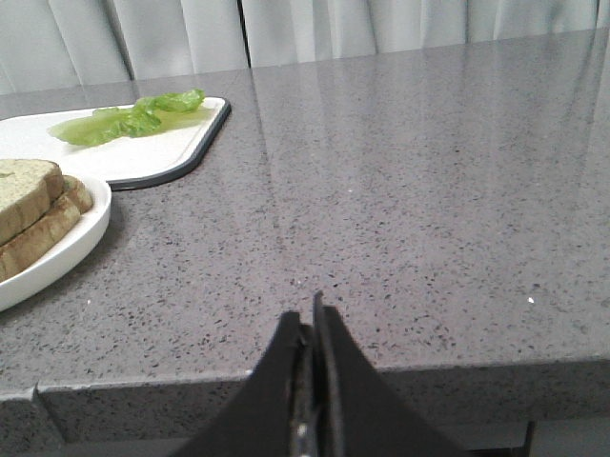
Prompt: Could you tell me how far to the left or right the lettuce seen at <107, 124> is from the fingers? I need it in m.
Response: Left: 0.209 m

Prompt: If the hand keeps moving straight where it points, how far until the fingertips are level with the lettuce seen at <107, 124>? I need it in m.
Response: Roughly 0.395 m

